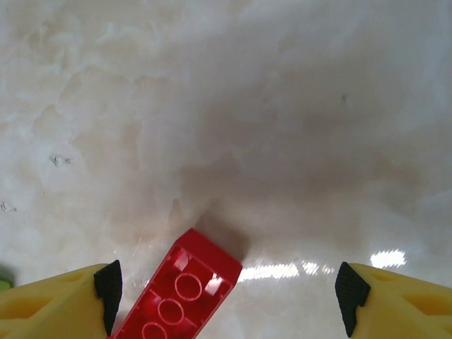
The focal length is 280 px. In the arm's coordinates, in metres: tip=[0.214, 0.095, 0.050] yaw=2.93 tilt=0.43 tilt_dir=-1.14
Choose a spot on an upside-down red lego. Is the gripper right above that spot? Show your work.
Upside-down red lego: pixel (180, 293)
Going straight down, the gripper lands at: (251, 235)
Offset right in the image ≈ -0.028 m
Offset up in the image ≈ -0.022 m
Image right, in the arm's axes = (cos(yaw), sin(yaw)) = (cos(2.93), sin(2.93)) = (-0.978, 0.210)
Image up, in the arm's axes = (-sin(yaw), cos(yaw)) = (-0.210, -0.978)
Move = offset right · image right + offset up · image up = -0.028 · (-0.978, 0.210) + (-0.022) · (-0.210, -0.978) = (0.032, 0.016) m
Goal = tip + move = (0.214, 0.095) + (0.032, 0.016) = (0.246, 0.111) m
Length of the move = √(0.032² + 0.016²) = 0.036 m
Lined up (within 0.02 m)? 0.036 ≥ 0.02, so no
